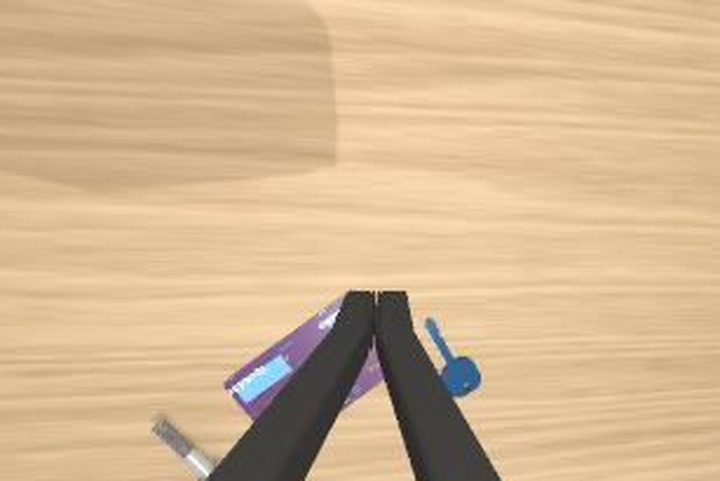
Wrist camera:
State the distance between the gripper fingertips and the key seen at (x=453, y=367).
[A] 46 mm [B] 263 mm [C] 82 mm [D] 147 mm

D

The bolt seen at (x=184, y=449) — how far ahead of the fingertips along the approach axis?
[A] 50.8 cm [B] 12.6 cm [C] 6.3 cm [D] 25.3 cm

C

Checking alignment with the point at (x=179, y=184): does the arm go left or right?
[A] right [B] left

B

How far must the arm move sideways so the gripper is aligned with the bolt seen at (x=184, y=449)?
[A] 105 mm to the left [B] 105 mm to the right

A

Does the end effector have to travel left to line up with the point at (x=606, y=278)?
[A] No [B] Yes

A

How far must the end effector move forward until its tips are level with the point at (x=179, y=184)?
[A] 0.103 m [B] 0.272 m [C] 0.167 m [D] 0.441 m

A

